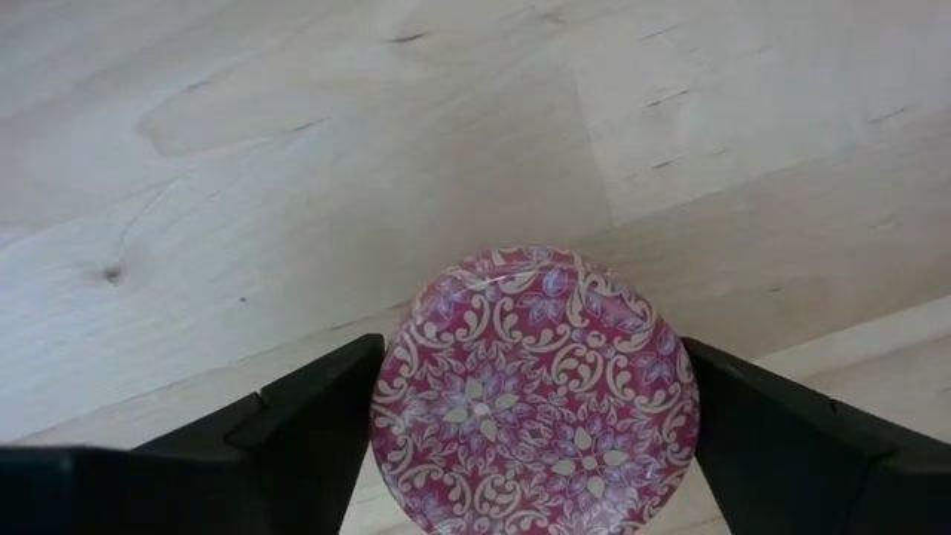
Operator: What's the distance between the gripper's fingertips and the pink holder near (537, 409)? A rough figure will do. Say it as you would aloud.
Robot: two centimetres
